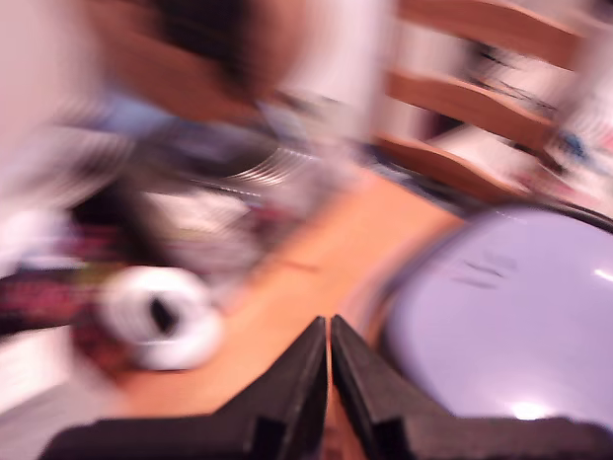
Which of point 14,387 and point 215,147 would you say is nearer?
point 14,387

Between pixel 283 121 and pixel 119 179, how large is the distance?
216 mm

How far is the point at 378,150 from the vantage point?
949 mm

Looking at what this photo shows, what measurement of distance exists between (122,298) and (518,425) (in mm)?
432

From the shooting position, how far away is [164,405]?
47.4 cm

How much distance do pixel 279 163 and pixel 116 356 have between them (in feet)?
0.938

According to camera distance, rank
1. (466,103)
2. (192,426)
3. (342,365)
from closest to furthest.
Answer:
(192,426) → (342,365) → (466,103)

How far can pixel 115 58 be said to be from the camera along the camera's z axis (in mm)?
360

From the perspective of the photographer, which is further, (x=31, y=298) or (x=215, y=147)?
(x=215, y=147)

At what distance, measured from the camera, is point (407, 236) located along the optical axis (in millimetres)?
595

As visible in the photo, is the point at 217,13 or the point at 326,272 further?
the point at 326,272

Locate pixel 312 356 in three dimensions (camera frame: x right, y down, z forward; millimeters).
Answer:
(1, 29, 103)

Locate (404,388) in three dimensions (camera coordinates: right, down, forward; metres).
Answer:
(0.019, 0.031, 0.088)

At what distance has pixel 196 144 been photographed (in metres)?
0.567

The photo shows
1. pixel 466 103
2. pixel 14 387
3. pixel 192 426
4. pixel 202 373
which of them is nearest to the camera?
pixel 192 426

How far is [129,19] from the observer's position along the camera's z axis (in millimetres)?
332

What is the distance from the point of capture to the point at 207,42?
0.348 metres

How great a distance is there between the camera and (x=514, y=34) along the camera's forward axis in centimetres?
70.3

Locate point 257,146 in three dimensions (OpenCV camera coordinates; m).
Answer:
(-0.062, -0.106, 0.564)

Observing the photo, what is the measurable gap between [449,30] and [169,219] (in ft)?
1.885

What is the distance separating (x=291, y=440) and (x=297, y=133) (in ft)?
1.722

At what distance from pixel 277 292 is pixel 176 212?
157mm

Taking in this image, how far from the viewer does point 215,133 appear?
1.902ft
